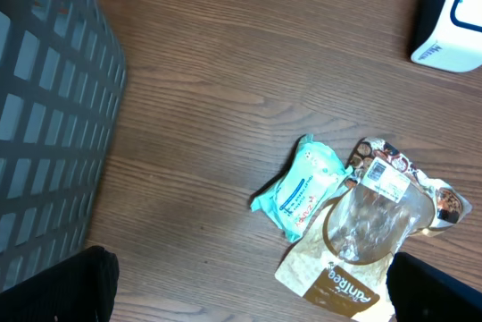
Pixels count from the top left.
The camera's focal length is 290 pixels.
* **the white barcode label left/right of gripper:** Right
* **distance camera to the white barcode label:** 0.361 m
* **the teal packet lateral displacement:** 0.048 m right
